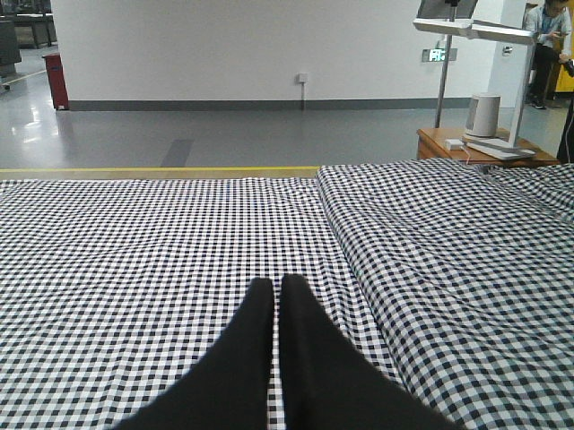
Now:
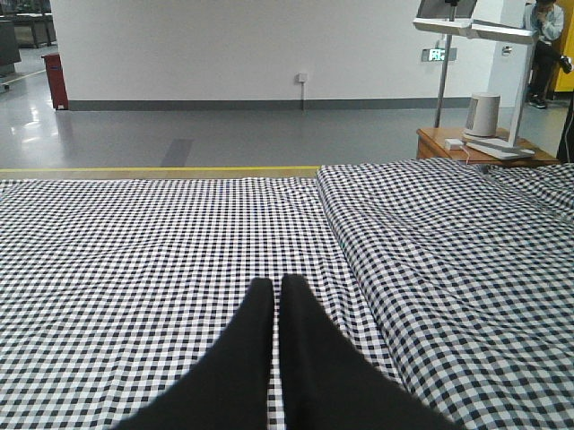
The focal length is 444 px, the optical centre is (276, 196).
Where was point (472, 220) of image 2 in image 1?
[472, 220]
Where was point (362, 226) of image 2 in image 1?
[363, 226]
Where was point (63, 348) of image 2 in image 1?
[63, 348]
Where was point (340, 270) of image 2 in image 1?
[340, 269]
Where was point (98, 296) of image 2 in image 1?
[98, 296]
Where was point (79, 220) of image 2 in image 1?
[79, 221]
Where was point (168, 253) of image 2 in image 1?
[168, 253]
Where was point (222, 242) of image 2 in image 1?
[223, 242]
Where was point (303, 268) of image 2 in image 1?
[303, 268]
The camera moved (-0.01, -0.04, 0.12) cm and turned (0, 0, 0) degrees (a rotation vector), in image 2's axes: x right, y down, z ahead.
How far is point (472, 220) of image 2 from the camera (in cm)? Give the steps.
Same point in image 1: (472, 220)
Lens distortion: small
Corrected for the turn = (472, 220) rotated by (0, 0, 0) degrees = (472, 220)
Parallax in x = 472 - 472 = 0 px, too small to triangulate
Estimated depth ≈ 100.1 cm
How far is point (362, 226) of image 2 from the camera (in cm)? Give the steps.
Same point in image 1: (363, 226)
Lens distortion: small
Corrected for the turn = (363, 226) rotated by (0, 0, 0) degrees = (363, 226)
Parallax in x = 363 - 362 = 1 px, too small to triangulate
Estimated depth ≈ 102.5 cm
